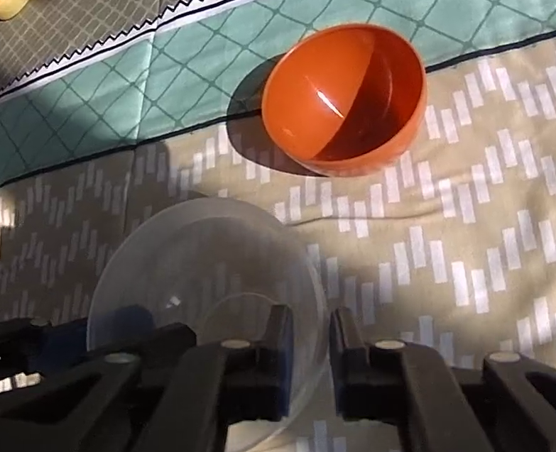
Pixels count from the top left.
Has pixel (x=462, y=200) got more than 400 millimeters of space between it and the camera? Yes or no?

no

Pixel (x=395, y=366) — depth? Answer in a sentence.

The estimated depth of pixel (x=395, y=366) from the camera is 96 millimeters.

Work out how far pixel (x=17, y=12) is from pixel (x=462, y=200). Answer in a sentence.

Taking depth into account, pixel (x=17, y=12) and pixel (x=462, y=200) are 418 millimeters apart.

Does pixel (x=375, y=84) appear closer to the camera than pixel (x=126, y=41) in this picture? Yes or no?

yes

Estimate the distance from the camera to pixel (x=20, y=111). Answer in a sentence.

Measured from the camera, pixel (x=20, y=111) is 338 millimeters away.

